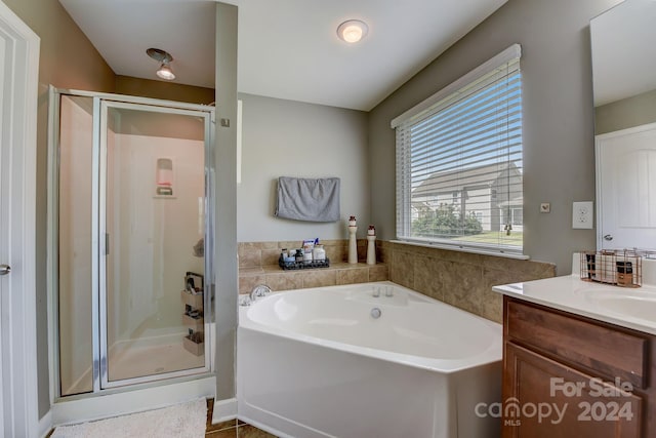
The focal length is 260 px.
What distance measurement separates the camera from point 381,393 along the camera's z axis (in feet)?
3.92

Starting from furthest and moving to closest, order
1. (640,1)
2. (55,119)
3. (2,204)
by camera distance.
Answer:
(55,119), (2,204), (640,1)

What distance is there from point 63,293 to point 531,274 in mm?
2706

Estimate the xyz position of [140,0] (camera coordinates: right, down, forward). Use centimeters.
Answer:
(-111, -130, 156)

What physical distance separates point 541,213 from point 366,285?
4.61ft

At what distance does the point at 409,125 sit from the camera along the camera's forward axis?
2357 mm

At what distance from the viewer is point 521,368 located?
97cm

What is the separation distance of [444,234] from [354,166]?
1300 millimetres

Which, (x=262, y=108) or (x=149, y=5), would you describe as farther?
(x=262, y=108)

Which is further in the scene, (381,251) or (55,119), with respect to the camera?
(381,251)

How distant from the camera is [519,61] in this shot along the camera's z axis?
4.73 ft

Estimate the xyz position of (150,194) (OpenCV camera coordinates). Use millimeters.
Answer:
(-1447, -200, 2131)

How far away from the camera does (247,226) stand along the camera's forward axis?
256 cm

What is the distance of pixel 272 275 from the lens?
7.21ft

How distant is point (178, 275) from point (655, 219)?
2.80 metres

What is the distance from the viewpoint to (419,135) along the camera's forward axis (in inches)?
88.7

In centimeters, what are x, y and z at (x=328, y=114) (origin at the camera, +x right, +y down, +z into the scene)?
(1, -113, 282)

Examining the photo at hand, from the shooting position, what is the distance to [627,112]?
106 cm

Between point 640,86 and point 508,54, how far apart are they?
0.62m

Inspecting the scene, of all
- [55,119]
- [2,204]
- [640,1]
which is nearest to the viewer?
[640,1]

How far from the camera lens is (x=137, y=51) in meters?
2.09

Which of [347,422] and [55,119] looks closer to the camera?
[347,422]

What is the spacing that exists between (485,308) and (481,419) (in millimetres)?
637
